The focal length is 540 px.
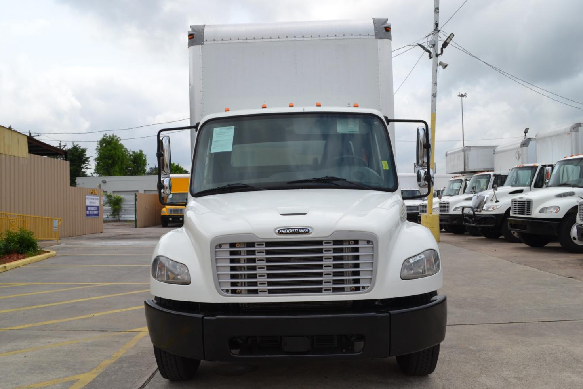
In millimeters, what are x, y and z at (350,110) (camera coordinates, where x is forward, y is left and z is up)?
(5062, -546, 781)

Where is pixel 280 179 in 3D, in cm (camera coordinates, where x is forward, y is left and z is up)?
(464, 10, 13)

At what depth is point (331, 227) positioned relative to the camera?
368 centimetres

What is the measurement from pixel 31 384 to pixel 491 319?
15.7ft

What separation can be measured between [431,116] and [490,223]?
14.1ft

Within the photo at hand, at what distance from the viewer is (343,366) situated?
463 cm

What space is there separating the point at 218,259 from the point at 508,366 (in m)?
2.63

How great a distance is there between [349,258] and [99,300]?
5401 millimetres

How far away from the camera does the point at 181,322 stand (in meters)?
3.66

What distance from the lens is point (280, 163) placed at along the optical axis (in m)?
4.73

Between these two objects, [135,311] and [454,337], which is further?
[135,311]

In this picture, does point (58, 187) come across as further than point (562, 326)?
Yes

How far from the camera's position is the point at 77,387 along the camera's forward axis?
421cm

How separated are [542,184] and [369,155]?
1232cm

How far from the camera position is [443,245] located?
616 inches

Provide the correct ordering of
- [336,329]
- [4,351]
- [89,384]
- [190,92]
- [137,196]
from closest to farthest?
[336,329] → [89,384] → [4,351] → [190,92] → [137,196]

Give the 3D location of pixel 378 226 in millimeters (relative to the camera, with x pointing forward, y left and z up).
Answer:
(3778, -606, -220)

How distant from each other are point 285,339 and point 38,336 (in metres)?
3.60

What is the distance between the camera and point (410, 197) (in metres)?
5.26

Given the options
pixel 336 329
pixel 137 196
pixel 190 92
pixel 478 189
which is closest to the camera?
pixel 336 329

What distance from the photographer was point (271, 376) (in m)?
4.43

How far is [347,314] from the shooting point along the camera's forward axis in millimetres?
3546
